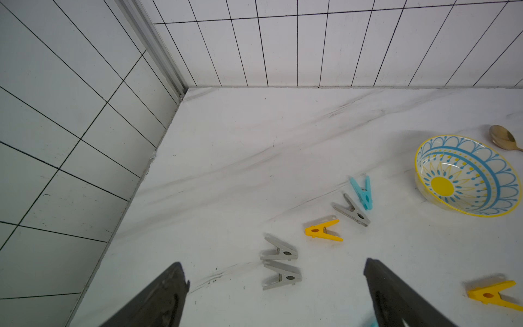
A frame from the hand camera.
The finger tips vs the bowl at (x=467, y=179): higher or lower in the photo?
Lower

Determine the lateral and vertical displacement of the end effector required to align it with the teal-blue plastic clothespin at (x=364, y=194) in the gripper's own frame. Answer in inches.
Right: 6.1in, then down: 3.5in

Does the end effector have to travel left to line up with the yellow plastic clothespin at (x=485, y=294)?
No

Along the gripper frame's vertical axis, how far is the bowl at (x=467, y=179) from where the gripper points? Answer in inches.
Down: 2.4in

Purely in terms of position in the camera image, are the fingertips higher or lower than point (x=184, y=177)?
Lower

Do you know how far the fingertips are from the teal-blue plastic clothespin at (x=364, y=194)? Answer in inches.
Roughly 10.1in

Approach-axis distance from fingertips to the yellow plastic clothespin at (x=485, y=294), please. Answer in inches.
Roughly 2.8in

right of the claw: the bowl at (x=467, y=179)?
Yes

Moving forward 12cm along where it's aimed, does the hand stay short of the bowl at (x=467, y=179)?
Yes

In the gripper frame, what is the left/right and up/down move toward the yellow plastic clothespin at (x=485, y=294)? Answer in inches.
Right: 10.6in, then down: 6.0in

